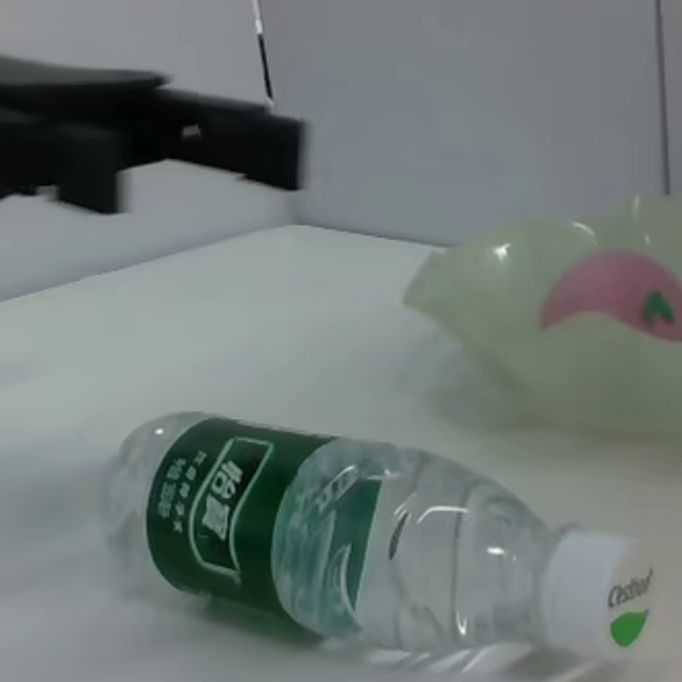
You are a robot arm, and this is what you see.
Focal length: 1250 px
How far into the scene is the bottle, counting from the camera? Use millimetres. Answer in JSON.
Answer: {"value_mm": 342}
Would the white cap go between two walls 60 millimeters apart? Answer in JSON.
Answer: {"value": true}
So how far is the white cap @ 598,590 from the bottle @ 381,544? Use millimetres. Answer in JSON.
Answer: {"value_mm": 60}
